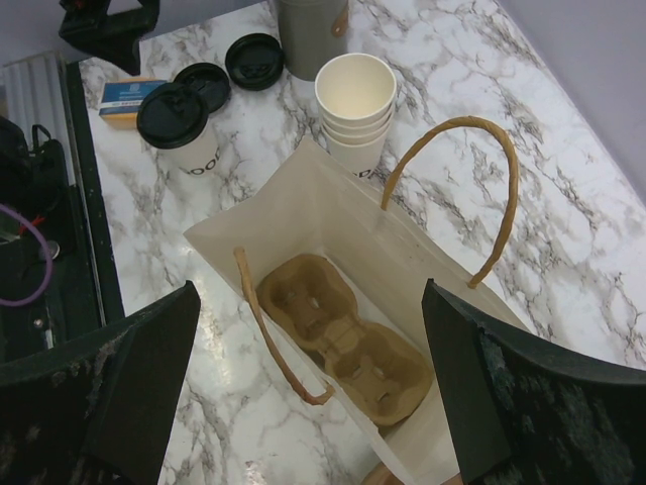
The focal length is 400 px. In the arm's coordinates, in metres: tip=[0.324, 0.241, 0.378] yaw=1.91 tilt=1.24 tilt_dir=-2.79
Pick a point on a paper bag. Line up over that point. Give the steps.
Paper bag: at (313, 182)
Going straight down, the gripper lands at: (330, 361)
Error right in the image ~ -0.008 m
Error up in the image ~ 0.128 m
Image right, in the arm's axes = (cos(yaw), sin(yaw)) = (cos(1.91), sin(1.91)) = (-0.333, 0.943)
Image up, in the arm's axes = (-sin(yaw), cos(yaw)) = (-0.943, -0.333)
Move = error right * image right + error up * image up = -0.008 * (-0.333, 0.943) + 0.128 * (-0.943, -0.333) = (-0.118, -0.050) m
Goal = tip + move = (0.324, 0.241) + (-0.118, -0.050) = (0.206, 0.191) m
Length of the move = sqrt((-0.118)**2 + (-0.050)**2) = 0.128 m
Lined up before moving (within 0.02 m)? 0.128 >= 0.02, so no
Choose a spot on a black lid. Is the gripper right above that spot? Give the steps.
Black lid: at (174, 113)
Going straight down, the gripper lands at: (330, 361)
Error right in the image ~ -0.188 m
Error up in the image ~ 0.291 m
Image right, in the arm's axes = (cos(yaw), sin(yaw)) = (cos(1.91), sin(1.91)) = (-0.333, 0.943)
Image up, in the arm's axes = (-sin(yaw), cos(yaw)) = (-0.943, -0.333)
Move = error right * image right + error up * image up = -0.188 * (-0.333, 0.943) + 0.291 * (-0.943, -0.333) = (-0.212, -0.274) m
Goal = tip + move = (0.324, 0.241) + (-0.212, -0.274) = (0.112, -0.033) m
Length of the move = sqrt((-0.212)**2 + (-0.274)**2) = 0.346 m
Lined up (within 0.02 m)? 0.346 >= 0.02, so no
